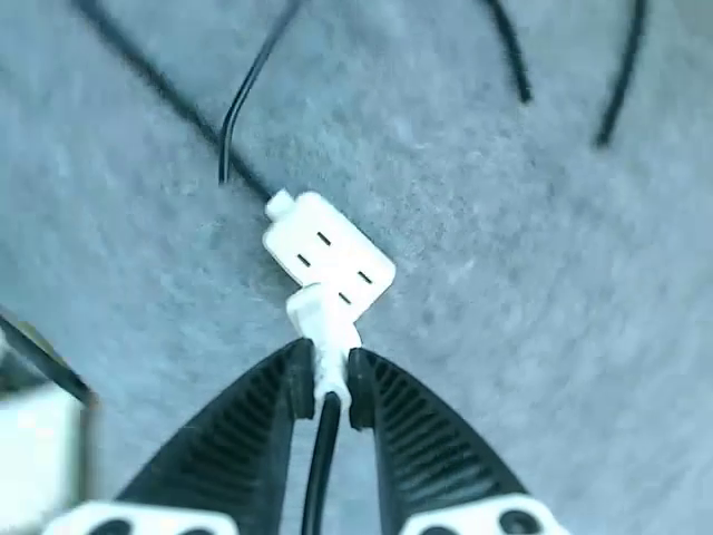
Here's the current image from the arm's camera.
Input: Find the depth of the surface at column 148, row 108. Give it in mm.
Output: Roughly 205 millimeters.
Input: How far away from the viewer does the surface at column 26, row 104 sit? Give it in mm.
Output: Roughly 203 millimeters.
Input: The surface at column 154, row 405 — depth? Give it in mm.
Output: Roughly 224 millimeters.
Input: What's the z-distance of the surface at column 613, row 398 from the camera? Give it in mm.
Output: Roughly 228 millimeters.
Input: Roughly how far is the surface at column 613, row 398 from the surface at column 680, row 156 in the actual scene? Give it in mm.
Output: Roughly 110 millimeters.
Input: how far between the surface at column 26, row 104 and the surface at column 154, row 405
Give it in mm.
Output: Roughly 136 millimeters.
